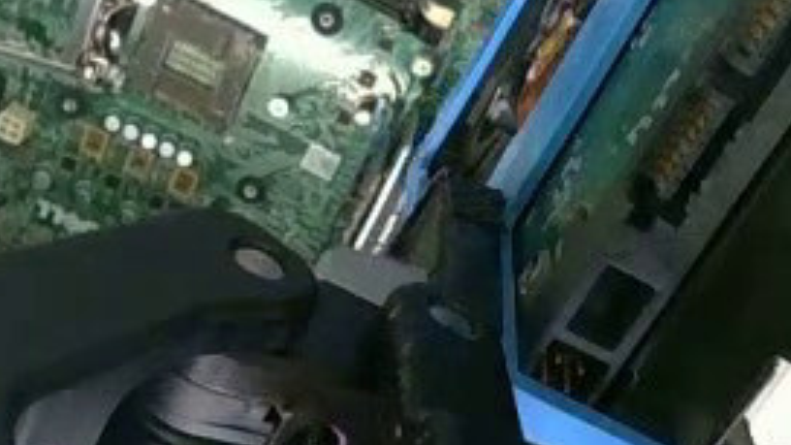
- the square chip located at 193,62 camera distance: 0.429 m.
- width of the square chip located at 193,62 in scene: 0.041 m.
